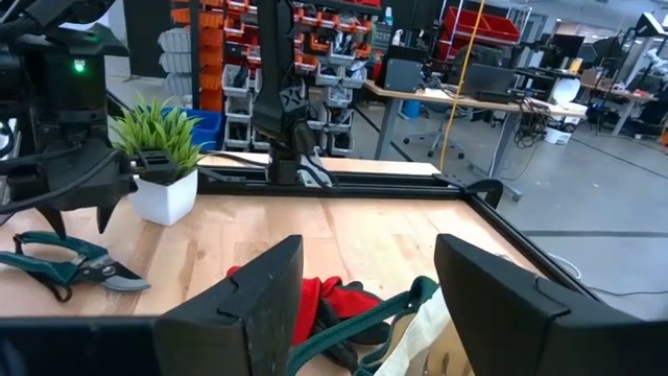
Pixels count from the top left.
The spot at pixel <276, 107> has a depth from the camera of 498 mm.
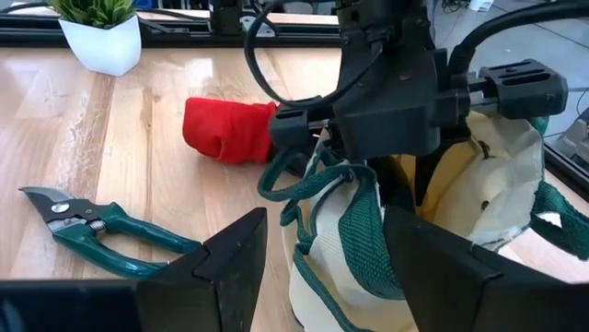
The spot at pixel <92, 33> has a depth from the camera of 364 mm.
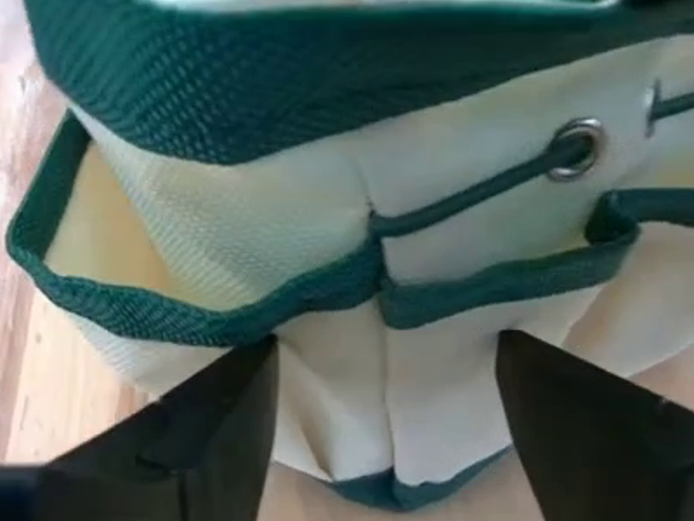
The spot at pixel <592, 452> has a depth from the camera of 75 mm.
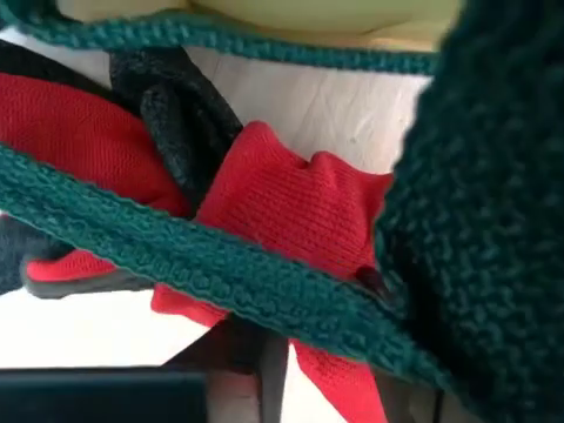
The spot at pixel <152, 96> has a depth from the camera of 115 mm.
